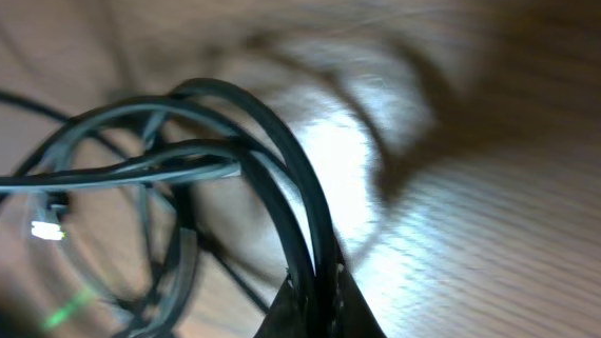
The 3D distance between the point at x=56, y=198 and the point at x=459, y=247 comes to 21 cm.
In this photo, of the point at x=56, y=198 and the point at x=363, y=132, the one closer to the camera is the point at x=363, y=132.
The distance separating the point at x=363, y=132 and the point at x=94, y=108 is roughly 12 cm.
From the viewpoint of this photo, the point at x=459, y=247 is 11 cm away.
